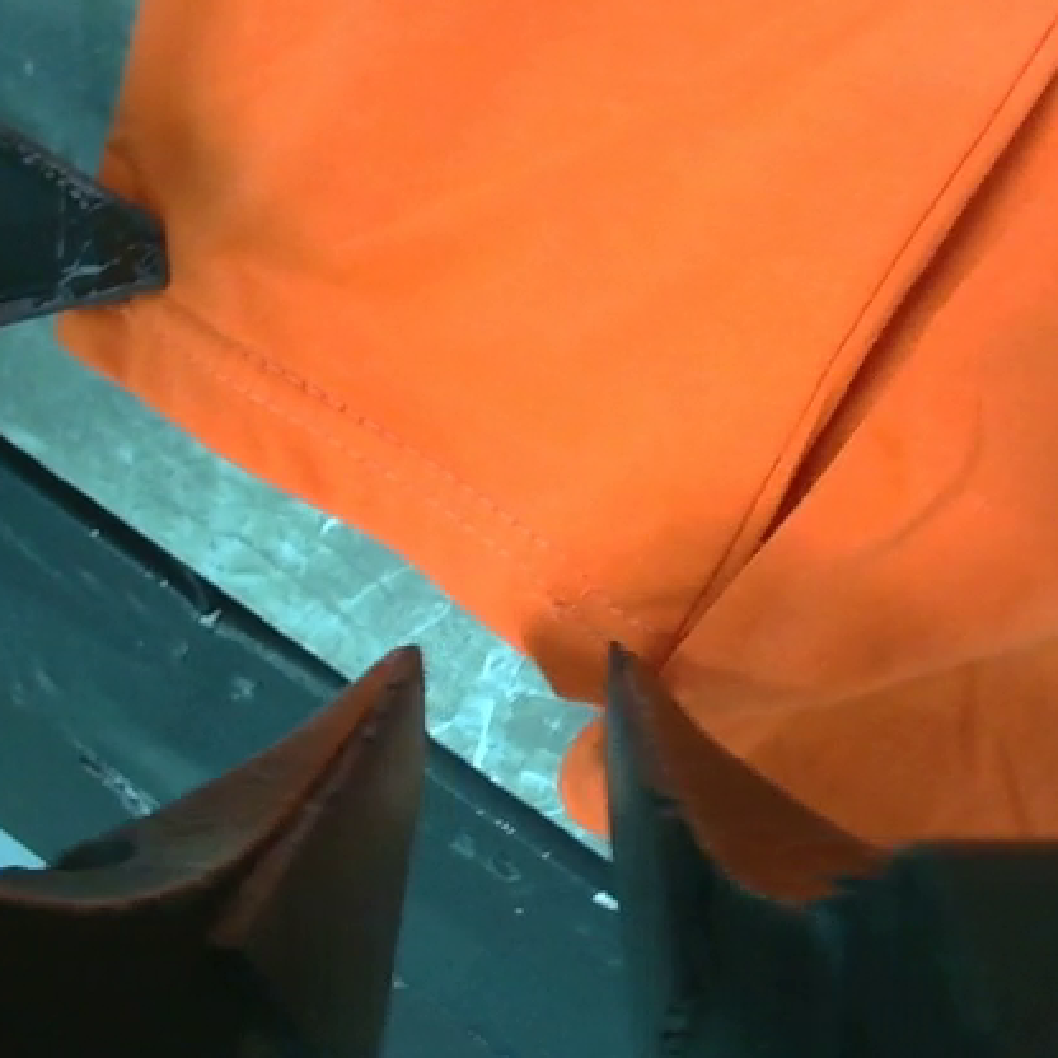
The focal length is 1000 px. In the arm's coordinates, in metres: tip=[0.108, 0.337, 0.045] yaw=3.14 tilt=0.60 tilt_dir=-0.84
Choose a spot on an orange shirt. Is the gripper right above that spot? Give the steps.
Orange shirt: at (731, 250)
Spot straight below the gripper: (565, 614)
Offset right in the picture ≈ 0.022 m
Offset up in the picture ≈ 0.059 m
Picture right, in the arm's axes = (cos(yaw), sin(yaw)) = (cos(3.14), sin(3.14)) = (-1.000, 0.002)
Picture up, in the arm's axes = (-sin(yaw), cos(yaw)) = (-0.002, -1.000)
Move = offset right * picture right + offset up * picture up = 0.022 * (-1.000, 0.002) + 0.059 * (-0.002, -1.000) = (-0.022, -0.059) m
Target = tip + move = (0.108, 0.337) + (-0.022, -0.059) = (0.086, 0.278) m
Distance to move = sqrt((-0.022)^2 + (-0.059)^2) = 0.063 m
Lined up (within 0.02 m)? 0.063 >= 0.02, so no
